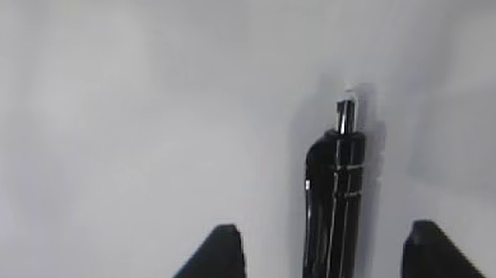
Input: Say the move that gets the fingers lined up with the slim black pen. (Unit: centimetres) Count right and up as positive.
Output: (+0.5, -4.0)
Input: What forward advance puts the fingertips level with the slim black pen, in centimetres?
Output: 3.9
